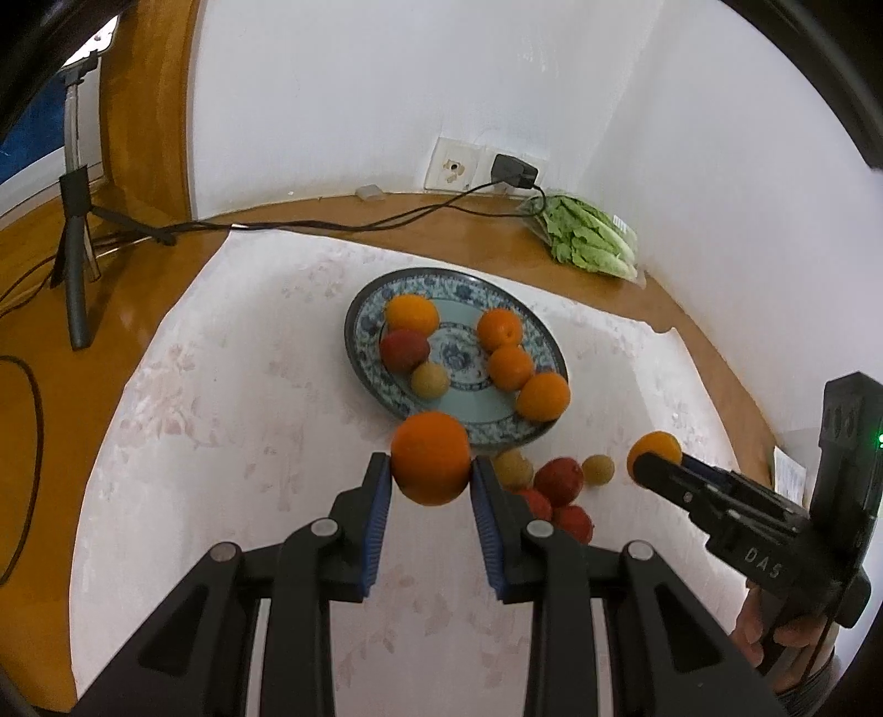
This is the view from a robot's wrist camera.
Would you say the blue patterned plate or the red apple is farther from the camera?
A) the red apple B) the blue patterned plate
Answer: B) the blue patterned plate
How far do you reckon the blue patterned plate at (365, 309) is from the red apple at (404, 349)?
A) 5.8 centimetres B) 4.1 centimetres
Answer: A) 5.8 centimetres
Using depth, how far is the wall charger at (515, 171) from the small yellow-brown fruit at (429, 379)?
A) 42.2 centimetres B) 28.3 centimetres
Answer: A) 42.2 centimetres
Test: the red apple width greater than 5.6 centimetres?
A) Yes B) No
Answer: B) No
